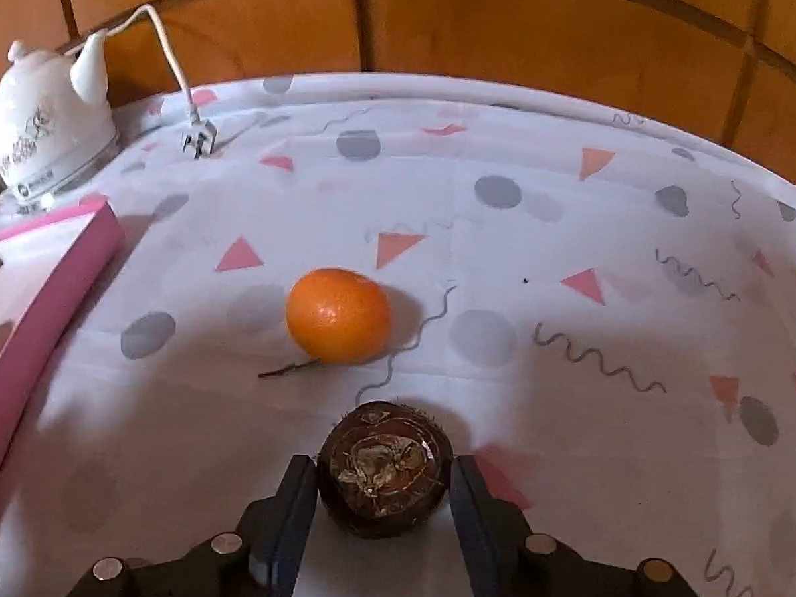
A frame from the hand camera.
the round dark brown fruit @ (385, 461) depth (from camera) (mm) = 117
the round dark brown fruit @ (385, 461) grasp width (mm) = 39
